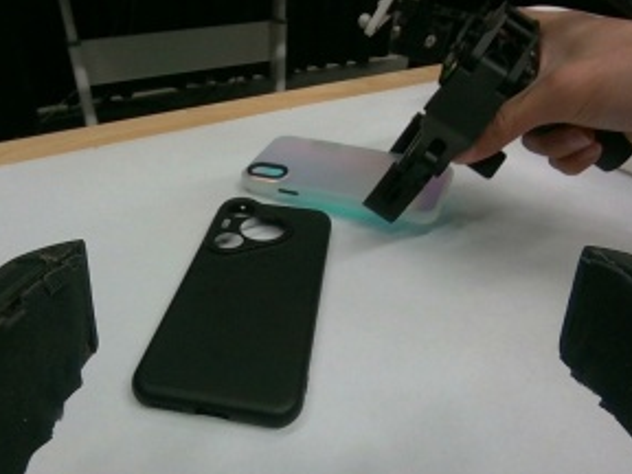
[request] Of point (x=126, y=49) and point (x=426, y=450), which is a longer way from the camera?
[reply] point (x=126, y=49)
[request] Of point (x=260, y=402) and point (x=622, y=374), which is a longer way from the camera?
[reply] point (x=260, y=402)
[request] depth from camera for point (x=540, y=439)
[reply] 8.3 inches
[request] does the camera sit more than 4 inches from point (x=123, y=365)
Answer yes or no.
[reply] yes
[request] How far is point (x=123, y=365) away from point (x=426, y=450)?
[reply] 5.6 inches
